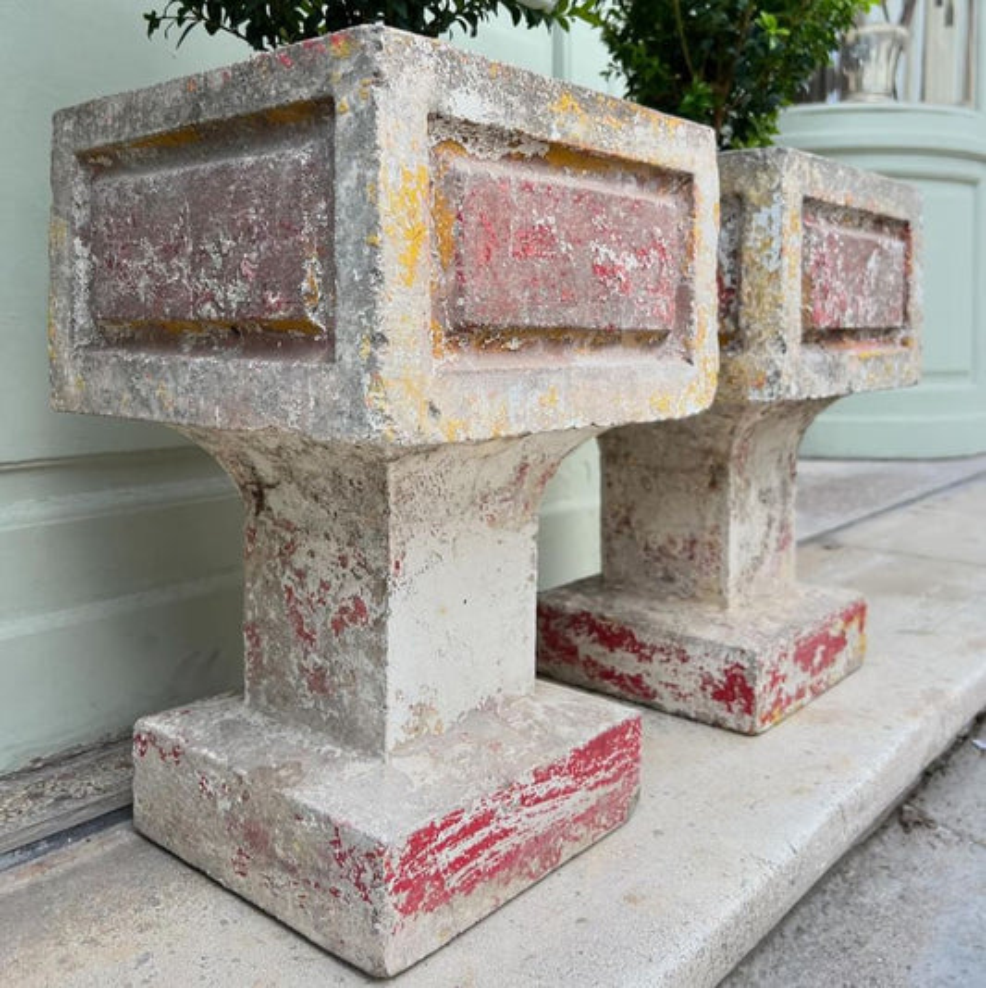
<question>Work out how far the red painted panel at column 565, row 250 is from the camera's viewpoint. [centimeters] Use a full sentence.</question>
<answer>The red painted panel at column 565, row 250 sits 94.3 cm from the camera.</answer>
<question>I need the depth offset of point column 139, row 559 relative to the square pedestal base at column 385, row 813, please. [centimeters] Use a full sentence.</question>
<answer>From the camera, point column 139, row 559 is more distant than the square pedestal base at column 385, row 813 by 28.8 cm.</answer>
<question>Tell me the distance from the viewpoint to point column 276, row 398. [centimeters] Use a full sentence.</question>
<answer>Looking through the camera, point column 276, row 398 is about 88.8 cm away.</answer>
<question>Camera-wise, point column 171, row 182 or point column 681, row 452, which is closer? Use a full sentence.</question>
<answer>Measured from the camera, the closer of point column 171, row 182 and point column 681, row 452 is point column 171, row 182.</answer>
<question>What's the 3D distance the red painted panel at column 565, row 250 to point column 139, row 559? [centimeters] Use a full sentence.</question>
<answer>The straight-line distance between the red painted panel at column 565, row 250 and point column 139, row 559 is 43.8 cm.</answer>
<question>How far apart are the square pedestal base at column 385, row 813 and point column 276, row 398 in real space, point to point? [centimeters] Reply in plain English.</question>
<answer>Straight-line distance, the square pedestal base at column 385, row 813 to point column 276, row 398: 23.6 cm.</answer>
